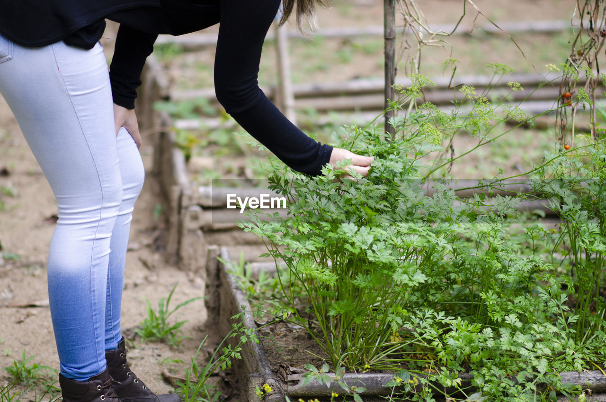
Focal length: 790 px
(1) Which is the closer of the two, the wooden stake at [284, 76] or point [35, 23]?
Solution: Point [35, 23]
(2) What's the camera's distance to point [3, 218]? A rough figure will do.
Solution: Approx. 9 ft
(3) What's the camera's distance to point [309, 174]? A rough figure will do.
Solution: Approx. 5 ft
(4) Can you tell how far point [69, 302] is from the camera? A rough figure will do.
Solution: Approx. 5 ft
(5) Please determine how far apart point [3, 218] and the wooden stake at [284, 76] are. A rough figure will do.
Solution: Approx. 4 ft
